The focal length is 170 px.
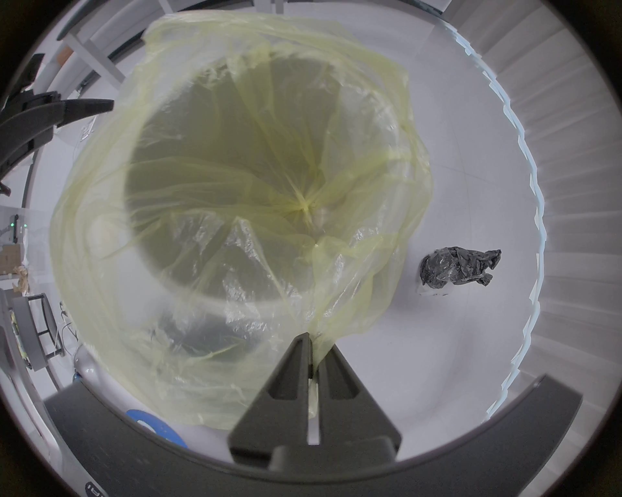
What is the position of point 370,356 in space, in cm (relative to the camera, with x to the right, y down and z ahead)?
(14.3, 25.6, 34.9)

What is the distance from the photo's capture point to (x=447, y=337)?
362 millimetres

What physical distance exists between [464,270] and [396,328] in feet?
0.685

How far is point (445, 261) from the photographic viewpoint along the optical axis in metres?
0.247

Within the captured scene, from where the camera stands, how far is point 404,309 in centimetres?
35.0

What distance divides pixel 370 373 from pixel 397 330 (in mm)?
131

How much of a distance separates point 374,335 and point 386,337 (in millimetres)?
36

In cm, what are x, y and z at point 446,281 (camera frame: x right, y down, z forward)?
(24.7, 5.9, 25.3)

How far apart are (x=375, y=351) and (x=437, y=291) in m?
0.205

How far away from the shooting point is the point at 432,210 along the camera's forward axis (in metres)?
0.349

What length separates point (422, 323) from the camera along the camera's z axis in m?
0.355

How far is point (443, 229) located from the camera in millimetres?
352

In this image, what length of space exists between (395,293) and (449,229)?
0.223 metres

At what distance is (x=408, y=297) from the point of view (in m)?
0.350

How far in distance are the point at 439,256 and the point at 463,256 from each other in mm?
44

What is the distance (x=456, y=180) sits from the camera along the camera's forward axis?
353 millimetres

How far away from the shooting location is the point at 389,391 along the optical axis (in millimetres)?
357

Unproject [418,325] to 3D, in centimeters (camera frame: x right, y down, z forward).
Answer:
(26.9, 19.0, 35.4)
